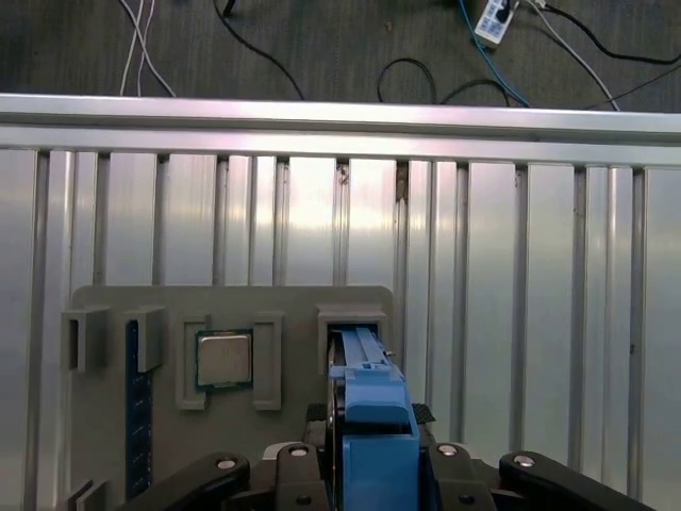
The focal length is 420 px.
[request] Note to self: check how much farther the surface at x=190, y=26 is from the camera than the surface at x=418, y=213.
1: 149.0 cm
2: 85.3 cm
[reply] 2
[request] how far is the surface at x=418, y=213 from the surface at x=156, y=465 in real life
1: 23.5 cm
2: 51.4 cm
[reply] 1
[request] Distance between the surface at x=536, y=360 and the surface at x=599, y=73 please
1: 60.4 cm
2: 120.1 cm
[reply] 2
[request] So how far away from us is the surface at x=156, y=465 in this picture?
1: 17.8 cm
2: 26.7 cm
[reply] 2
[request] How far is the surface at x=409, y=432 from me, looking through this camera?
1: 12.0 cm
2: 7.6 cm
[reply] 1
